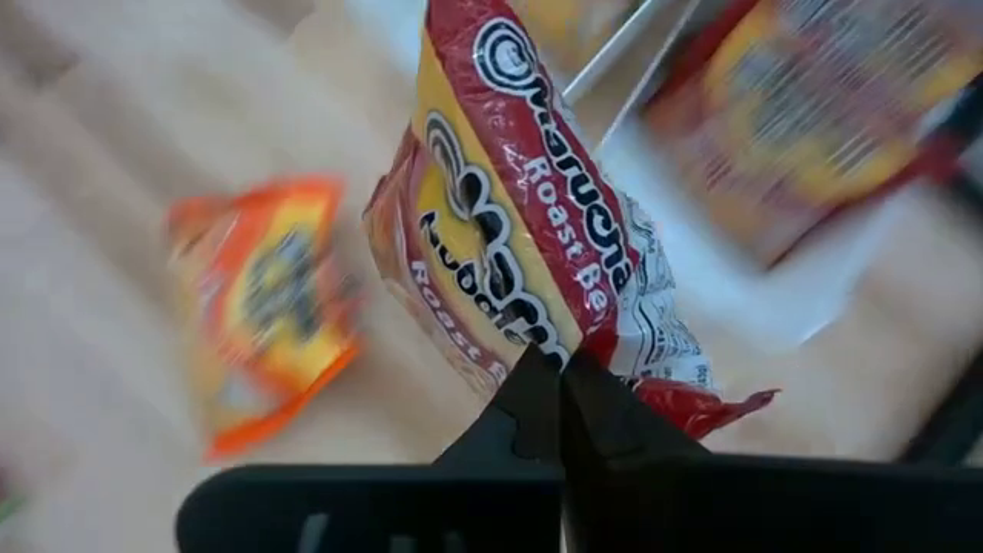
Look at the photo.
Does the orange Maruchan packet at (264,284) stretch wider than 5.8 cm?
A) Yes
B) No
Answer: A) Yes
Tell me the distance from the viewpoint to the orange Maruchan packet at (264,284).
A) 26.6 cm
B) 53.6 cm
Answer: A) 26.6 cm
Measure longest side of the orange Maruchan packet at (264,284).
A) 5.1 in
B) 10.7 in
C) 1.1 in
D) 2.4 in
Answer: A) 5.1 in
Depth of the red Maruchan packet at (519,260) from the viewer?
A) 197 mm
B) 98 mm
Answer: B) 98 mm
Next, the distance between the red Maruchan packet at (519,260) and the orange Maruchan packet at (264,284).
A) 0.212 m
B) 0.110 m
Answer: A) 0.212 m
